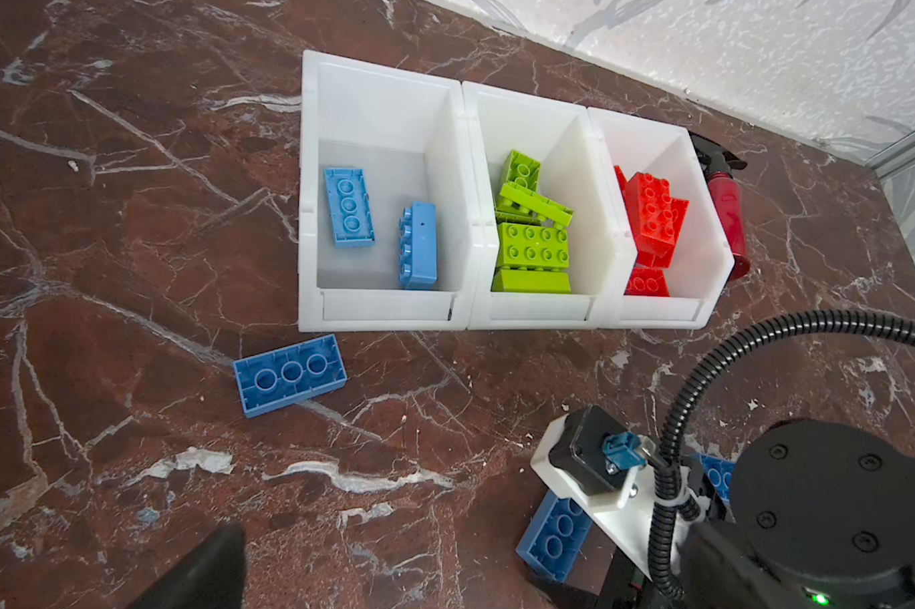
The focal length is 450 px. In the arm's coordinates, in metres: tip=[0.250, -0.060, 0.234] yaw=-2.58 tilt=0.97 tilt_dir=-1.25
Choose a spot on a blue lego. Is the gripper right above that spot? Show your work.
Blue lego: pixel (347, 187)
Going straight down, the gripper lands at: (338, 542)
Error right in the picture ≈ -0.023 m
Error up in the picture ≈ 0.244 m
Picture right, in the arm's axes = (cos(yaw), sin(yaw)) = (cos(-2.58), sin(-2.58)) = (-0.846, -0.533)
Picture up, in the arm's axes = (-sin(yaw), cos(yaw)) = (0.533, -0.846)
Move = error right × picture right + error up × picture up = -0.023 × (-0.846, -0.533) + 0.244 × (0.533, -0.846) = (0.150, -0.194) m
New position = tip + move = (0.250, -0.060) + (0.150, -0.194) = (0.400, -0.254) m
Length of the move = √(0.150² + (-0.194)²) = 0.245 m
Lined up (within 0.02 m)? 0.245 ≥ 0.02, so no
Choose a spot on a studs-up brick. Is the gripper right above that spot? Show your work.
Studs-up brick: pixel (534, 248)
Going straight down, the gripper lands at: (338, 542)
Error right in the picture ≈ 0.128 m
Error up in the picture ≈ 0.200 m
Picture right, in the arm's axes = (cos(yaw), sin(yaw)) = (cos(-2.58), sin(-2.58)) = (-0.846, -0.533)
Picture up, in the arm's axes = (-sin(yaw), cos(yaw)) = (0.533, -0.846)
Move = error right × picture right + error up × picture up = 0.128 × (-0.846, -0.533) + 0.200 × (0.533, -0.846) = (-0.002, -0.237) m
New position = tip + move = (0.250, -0.060) + (-0.002, -0.237) = (0.248, -0.297) m
Length of the move = √((-0.002)² + (-0.237)²) = 0.237 m
Lined up (within 0.02 m)? 0.237 ≥ 0.02, so no
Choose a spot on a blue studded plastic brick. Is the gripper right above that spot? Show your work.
Blue studded plastic brick: pixel (285, 376)
Going straight down, the gripper lands at: (338, 542)
Error right in the picture ≈ -0.047 m
Error up in the picture ≈ 0.094 m
Picture right, in the arm's axes = (cos(yaw), sin(yaw)) = (cos(-2.58), sin(-2.58)) = (-0.846, -0.533)
Picture up, in the arm's axes = (-sin(yaw), cos(yaw)) = (0.533, -0.846)
Move = error right × picture right + error up × picture up = -0.047 × (-0.846, -0.533) + 0.094 × (0.533, -0.846) = (0.090, -0.054) m
New position = tip + move = (0.250, -0.060) + (0.090, -0.054) = (0.340, -0.114) m
Length of the move = √(0.090² + (-0.054)²) = 0.105 m
Lined up (within 0.02 m)? 0.105 ≥ 0.02, so no
